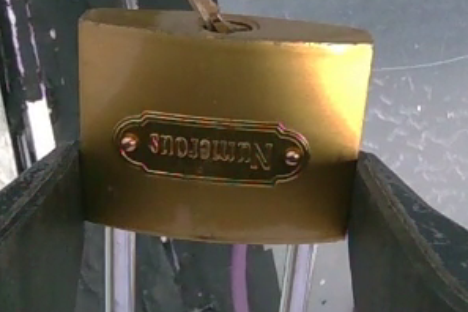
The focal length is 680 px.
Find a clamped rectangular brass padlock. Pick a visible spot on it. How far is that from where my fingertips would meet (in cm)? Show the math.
Where the fingertips would meet: pixel (225, 164), depth ≈ 14.9 cm
Clamped rectangular brass padlock: pixel (224, 111), depth ≈ 13.0 cm
Forward = object depth − fingertip depth = 13.0 − 14.9 = -1.9 cm
Right of the fingertips ≈ 0.1 cm
Down from the fingertips ≈ -1.2 cm
Straight-line distance = √(forward² + right² + down²) = √((-1.9)² + 0.1² + (-1.2)²) = 2.2 cm
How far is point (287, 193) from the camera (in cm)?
13.6
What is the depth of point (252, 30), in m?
0.131
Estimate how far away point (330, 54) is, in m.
0.128
